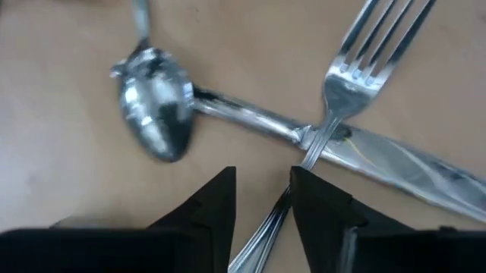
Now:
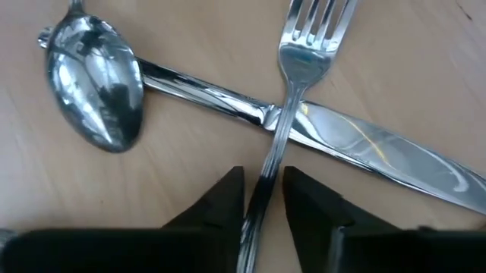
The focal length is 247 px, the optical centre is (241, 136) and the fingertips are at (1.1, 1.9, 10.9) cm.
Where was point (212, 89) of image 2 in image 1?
[254, 111]
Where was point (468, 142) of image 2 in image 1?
out of view
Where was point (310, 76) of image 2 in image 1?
[351, 106]
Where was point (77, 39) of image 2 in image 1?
[143, 66]
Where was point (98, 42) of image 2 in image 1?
[159, 68]
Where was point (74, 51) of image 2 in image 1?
[140, 75]
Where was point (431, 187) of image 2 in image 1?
[464, 209]
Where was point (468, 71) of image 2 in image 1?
out of view
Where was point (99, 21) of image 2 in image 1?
[162, 52]
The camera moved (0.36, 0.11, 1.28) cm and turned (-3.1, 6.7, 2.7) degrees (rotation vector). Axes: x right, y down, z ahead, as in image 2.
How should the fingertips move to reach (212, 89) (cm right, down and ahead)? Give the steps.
In image 1: (254, 111)
Lens distortion: small, but there's too little parallax to triangulate reliably
Depth ≈ 10.4 cm
Right of the camera = (x - centre x) * depth / focal length = (212 - 241) * 10.4 / 247 = -1.2 cm
Down from the camera = (y - centre y) * depth / focal length = (89 - 136) * 10.4 / 247 = -2.0 cm
From the fingertips = (right, down, depth) - fingertips = (-1.2, -2.0, 10.4) - (1.1, 1.9, 10.9) = (-2.3, -3.9, -0.5) cm
Is that point where the fingertips would close? no
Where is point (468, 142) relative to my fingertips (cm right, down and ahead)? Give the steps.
In image 1: out of view, so can't triangulate
Depth ≈ 10.2 cm
Right of the camera = (x - centre x) * depth / focal length = (468 - 241) * 10.2 / 247 = 9.4 cm
Down from the camera = (y - centre y) * depth / focal length = (142 - 136) * 10.2 / 247 = 0.2 cm
From the fingertips = (right, down, depth) - fingertips = (9.4, 0.2, 10.2) - (1.1, 1.9, 10.9) = (8.3, -1.7, -0.7) cm
Is that point where the fingertips would close? no
